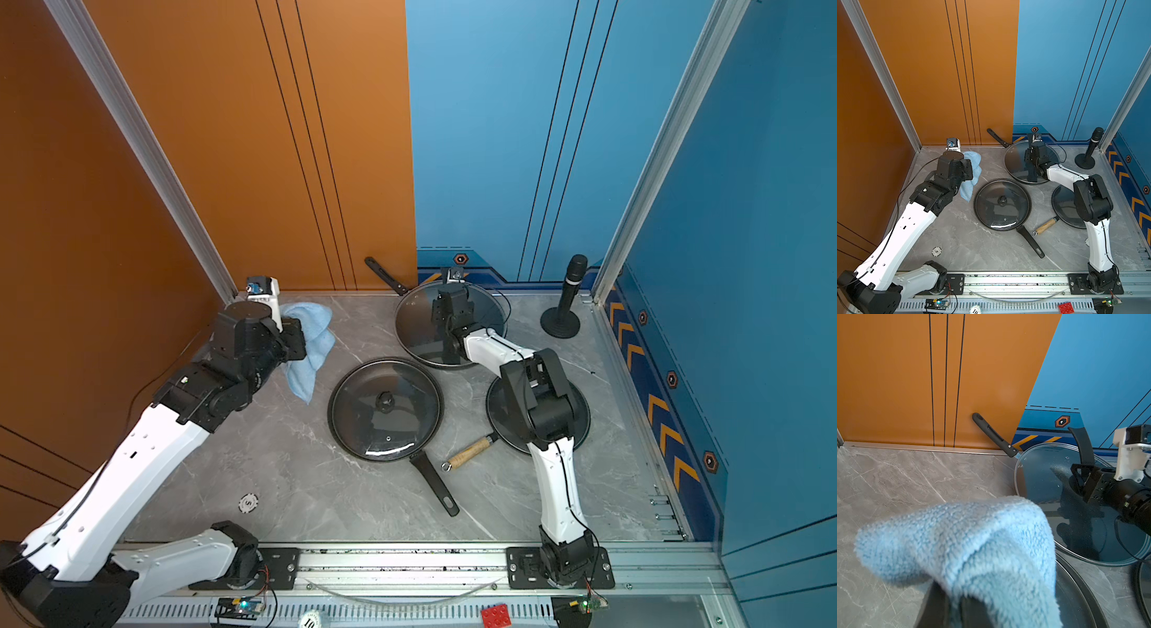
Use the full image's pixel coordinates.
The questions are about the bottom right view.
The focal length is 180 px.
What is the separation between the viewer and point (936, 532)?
75mm

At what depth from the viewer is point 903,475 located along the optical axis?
1.582 ft

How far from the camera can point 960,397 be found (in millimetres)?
488

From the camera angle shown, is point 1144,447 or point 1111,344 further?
point 1111,344

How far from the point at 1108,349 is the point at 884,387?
0.558 metres

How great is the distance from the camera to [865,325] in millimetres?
321

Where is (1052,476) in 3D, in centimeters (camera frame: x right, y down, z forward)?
(16.4, 1.4, 57.7)

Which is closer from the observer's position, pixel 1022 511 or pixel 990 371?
pixel 1022 511

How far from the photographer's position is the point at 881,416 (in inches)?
18.93

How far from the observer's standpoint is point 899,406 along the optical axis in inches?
18.44

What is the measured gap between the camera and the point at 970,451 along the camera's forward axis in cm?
60.5

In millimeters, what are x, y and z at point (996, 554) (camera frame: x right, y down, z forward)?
(0, 31, 73)

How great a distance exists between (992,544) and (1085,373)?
1.824 feet

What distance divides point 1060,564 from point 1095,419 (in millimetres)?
435

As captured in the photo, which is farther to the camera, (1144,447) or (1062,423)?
(1062,423)

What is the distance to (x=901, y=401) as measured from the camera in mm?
459

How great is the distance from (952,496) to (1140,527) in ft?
1.221
